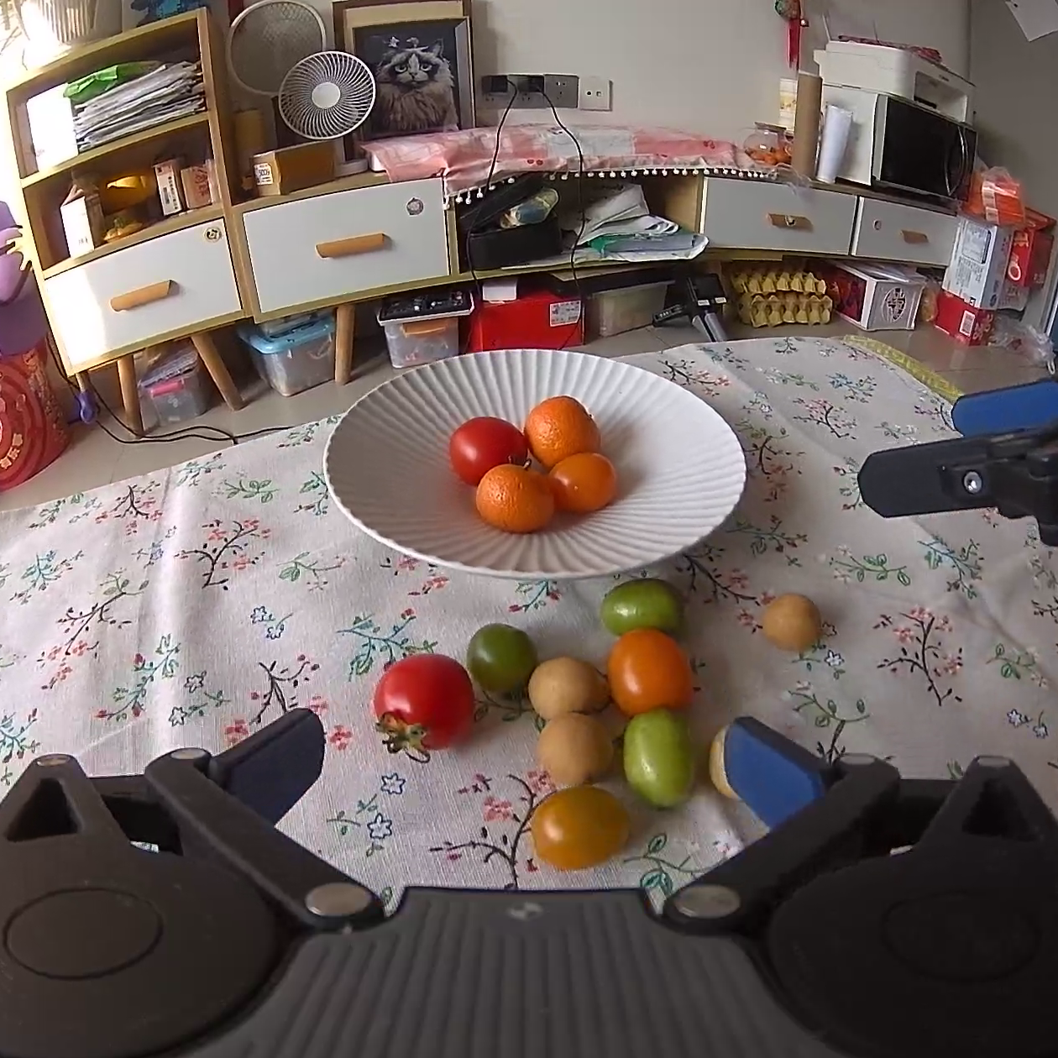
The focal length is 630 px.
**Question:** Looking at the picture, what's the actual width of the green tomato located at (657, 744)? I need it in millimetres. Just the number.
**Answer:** 24

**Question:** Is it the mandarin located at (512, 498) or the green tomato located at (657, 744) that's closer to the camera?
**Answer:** green tomato

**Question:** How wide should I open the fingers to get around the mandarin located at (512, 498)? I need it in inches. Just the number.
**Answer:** 1.5

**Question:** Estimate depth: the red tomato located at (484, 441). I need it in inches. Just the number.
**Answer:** 12.3

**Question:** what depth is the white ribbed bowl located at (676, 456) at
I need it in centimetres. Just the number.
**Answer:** 32.4

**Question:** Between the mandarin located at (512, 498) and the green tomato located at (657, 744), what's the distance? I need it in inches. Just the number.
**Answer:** 5.2

